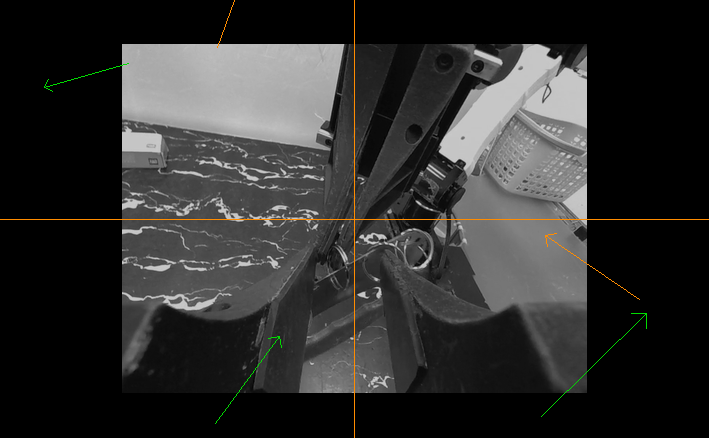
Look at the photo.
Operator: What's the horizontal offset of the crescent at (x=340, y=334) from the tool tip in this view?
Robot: Left 4 millimetres
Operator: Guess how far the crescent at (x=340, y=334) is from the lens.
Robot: 185 millimetres
